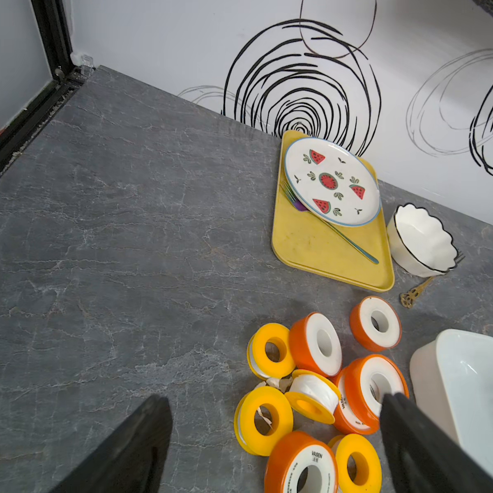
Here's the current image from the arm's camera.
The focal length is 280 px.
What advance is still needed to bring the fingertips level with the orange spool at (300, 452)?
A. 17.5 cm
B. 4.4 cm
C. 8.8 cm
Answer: C.
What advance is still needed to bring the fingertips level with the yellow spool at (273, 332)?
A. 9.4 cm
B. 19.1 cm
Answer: B.
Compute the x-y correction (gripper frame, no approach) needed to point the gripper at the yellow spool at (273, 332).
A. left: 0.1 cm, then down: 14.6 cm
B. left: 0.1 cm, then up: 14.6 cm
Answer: A.
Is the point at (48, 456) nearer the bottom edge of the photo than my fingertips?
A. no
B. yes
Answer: B.
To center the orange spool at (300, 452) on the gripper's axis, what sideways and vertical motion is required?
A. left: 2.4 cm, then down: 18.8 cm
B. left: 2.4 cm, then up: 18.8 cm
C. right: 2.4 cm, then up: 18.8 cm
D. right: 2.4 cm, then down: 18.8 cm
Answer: D.
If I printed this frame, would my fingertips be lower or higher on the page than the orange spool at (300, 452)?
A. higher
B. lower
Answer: A.
